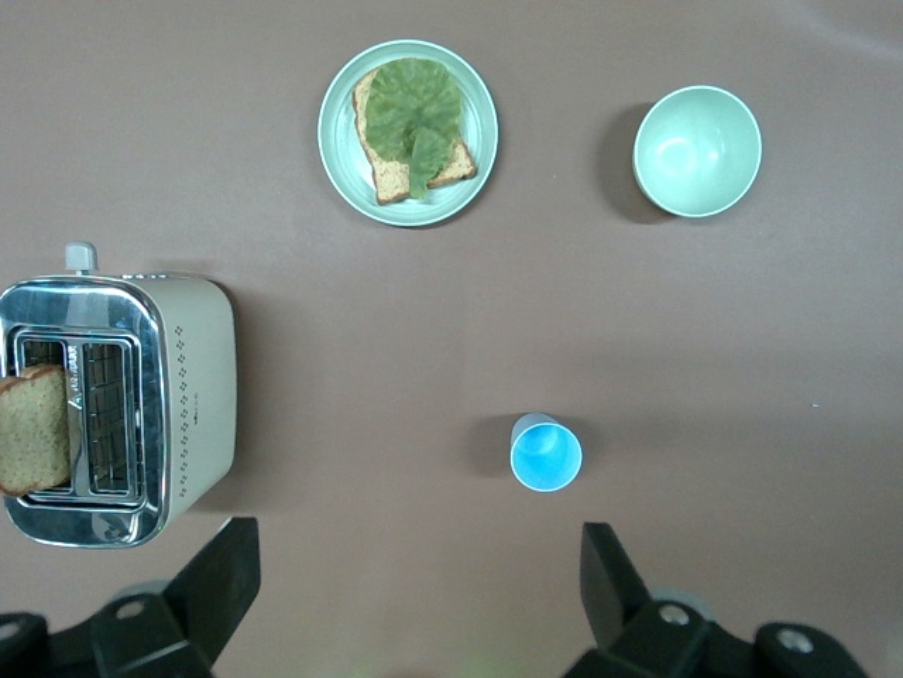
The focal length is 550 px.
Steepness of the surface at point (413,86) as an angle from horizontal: 4 degrees
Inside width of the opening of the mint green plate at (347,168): 0.19 m
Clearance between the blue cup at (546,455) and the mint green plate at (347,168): 0.24 m
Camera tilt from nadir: 7 degrees
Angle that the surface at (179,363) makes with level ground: 88 degrees
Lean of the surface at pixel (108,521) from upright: 83 degrees
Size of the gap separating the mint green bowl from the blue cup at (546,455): 0.27 m
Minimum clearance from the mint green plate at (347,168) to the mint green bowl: 0.15 m
